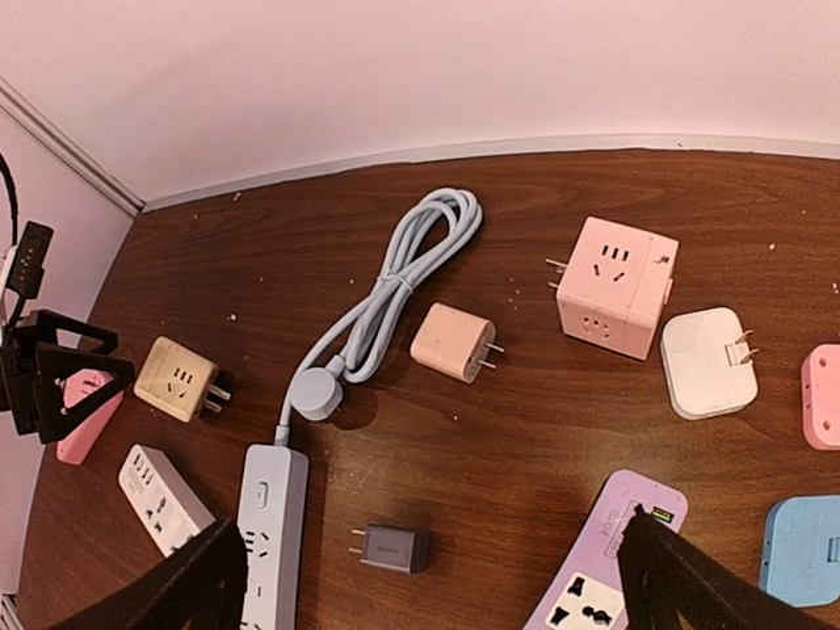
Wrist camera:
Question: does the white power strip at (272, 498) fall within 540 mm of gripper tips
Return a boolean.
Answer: True

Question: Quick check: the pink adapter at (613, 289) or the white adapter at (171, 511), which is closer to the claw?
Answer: The pink adapter

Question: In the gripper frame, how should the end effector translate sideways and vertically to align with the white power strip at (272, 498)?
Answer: 111 mm to the left and 147 mm down

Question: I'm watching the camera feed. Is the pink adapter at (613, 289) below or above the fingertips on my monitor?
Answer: Above

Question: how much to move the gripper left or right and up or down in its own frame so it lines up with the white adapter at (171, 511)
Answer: 216 mm to the left and 187 mm down

